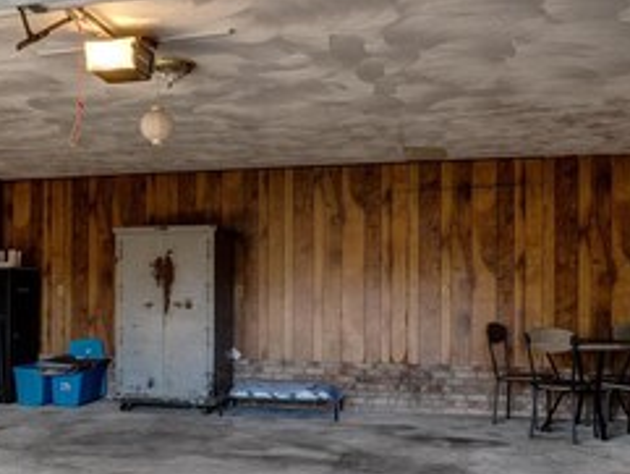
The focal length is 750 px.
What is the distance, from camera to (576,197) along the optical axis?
790 cm

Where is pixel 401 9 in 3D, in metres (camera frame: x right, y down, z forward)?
(0.38, -1.07, 3.89)

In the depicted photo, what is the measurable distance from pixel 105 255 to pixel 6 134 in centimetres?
251

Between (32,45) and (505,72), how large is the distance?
288 centimetres

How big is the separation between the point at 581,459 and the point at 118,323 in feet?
14.5

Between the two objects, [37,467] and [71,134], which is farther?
[71,134]

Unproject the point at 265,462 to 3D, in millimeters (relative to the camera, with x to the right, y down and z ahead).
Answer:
(-358, 1584, 5162)

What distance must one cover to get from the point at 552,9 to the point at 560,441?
3768 mm

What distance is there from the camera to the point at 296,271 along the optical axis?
8.19m

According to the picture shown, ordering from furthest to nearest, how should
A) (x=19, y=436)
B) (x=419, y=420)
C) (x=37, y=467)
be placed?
(x=419, y=420)
(x=19, y=436)
(x=37, y=467)

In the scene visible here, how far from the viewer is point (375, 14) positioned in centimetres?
395

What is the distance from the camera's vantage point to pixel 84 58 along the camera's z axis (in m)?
4.29

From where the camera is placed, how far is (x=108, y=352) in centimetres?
826

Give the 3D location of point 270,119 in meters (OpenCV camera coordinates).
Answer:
(-0.39, -0.91, 6.13)

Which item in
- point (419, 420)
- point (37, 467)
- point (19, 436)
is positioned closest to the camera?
point (37, 467)

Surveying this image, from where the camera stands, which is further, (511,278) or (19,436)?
(511,278)

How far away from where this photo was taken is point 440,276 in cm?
797

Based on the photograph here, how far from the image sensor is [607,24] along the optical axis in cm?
427

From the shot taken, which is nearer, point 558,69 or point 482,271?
point 558,69

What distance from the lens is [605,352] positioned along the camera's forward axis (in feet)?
22.4

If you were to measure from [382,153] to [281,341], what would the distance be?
88.1 inches

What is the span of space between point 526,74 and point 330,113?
149 centimetres

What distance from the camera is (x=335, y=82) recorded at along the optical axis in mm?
5173
